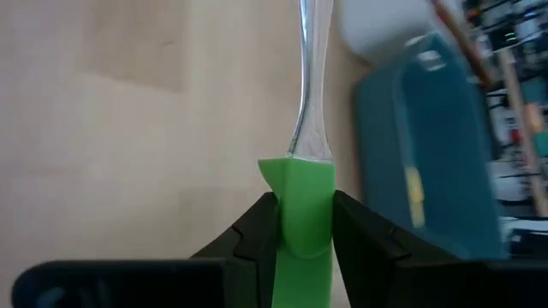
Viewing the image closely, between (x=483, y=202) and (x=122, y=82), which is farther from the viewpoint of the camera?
(x=483, y=202)

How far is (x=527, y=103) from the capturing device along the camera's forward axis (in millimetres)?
1958

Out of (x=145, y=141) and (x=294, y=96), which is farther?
(x=294, y=96)

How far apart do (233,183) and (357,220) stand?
103 millimetres

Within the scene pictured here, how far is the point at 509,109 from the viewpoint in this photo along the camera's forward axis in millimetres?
1990

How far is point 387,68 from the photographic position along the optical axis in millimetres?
248

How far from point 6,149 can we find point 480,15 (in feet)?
17.267

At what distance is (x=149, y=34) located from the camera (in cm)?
14.8

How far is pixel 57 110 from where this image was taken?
115 millimetres

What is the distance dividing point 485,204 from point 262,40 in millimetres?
282

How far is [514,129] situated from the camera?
1967 millimetres

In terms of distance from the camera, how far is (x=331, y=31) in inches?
11.11

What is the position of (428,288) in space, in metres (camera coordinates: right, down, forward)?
(0.026, 0.023, 0.047)

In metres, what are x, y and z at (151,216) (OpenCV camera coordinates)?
(-0.060, 0.029, 0.133)

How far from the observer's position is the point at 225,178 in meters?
0.166

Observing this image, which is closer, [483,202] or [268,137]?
[268,137]

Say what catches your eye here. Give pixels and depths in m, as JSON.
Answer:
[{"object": "spatula", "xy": [305, 128], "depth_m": 0.103}]

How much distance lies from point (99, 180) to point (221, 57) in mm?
103
